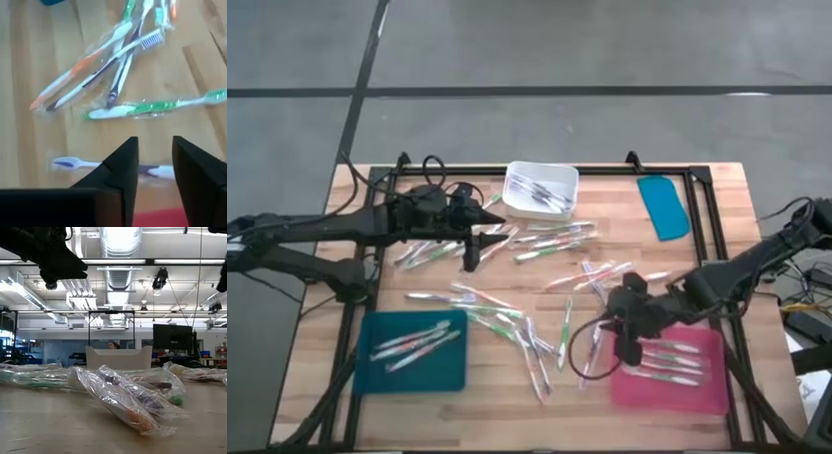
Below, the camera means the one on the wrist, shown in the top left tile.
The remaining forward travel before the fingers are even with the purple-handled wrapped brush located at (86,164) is 111 millimetres.
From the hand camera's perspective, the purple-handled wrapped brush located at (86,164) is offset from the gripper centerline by 88 millimetres down.
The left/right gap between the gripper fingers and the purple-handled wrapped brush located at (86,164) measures 74 millimetres left.
